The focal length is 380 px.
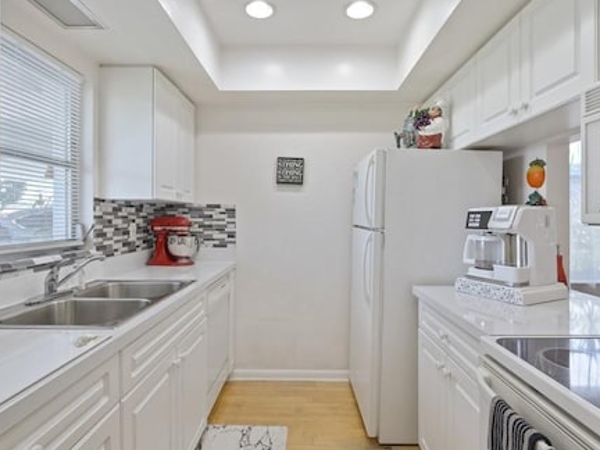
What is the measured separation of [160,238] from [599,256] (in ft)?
11.5

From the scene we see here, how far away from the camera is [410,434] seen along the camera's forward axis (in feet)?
7.27

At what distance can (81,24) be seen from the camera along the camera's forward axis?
183 centimetres

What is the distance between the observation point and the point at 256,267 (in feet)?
10.5

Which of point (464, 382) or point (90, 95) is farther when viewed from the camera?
point (90, 95)

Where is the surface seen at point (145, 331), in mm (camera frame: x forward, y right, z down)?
(1393, -564, 386)

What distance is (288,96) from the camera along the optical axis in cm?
295

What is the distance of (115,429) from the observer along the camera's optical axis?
1196mm

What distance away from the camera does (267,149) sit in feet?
10.4

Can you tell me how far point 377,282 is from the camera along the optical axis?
2.20 meters

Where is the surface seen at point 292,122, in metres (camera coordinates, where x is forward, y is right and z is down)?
(3.15, -0.06, -0.85)

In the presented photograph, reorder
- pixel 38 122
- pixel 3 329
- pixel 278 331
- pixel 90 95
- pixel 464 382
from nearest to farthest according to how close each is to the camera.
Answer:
1. pixel 3 329
2. pixel 464 382
3. pixel 38 122
4. pixel 90 95
5. pixel 278 331

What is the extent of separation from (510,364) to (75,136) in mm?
2403

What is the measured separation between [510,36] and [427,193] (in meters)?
0.86

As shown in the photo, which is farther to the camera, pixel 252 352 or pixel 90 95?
pixel 252 352

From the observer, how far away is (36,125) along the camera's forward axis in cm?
187

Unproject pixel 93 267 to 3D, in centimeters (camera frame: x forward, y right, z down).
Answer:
(221, -119, 24)

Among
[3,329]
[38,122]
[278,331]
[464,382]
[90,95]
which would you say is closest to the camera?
[3,329]

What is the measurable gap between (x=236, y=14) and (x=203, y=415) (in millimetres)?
2435

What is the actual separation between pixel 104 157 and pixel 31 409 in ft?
6.04

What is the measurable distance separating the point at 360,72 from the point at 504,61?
1.21 metres

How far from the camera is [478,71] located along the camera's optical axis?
2.03 metres

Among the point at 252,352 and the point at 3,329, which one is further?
the point at 252,352
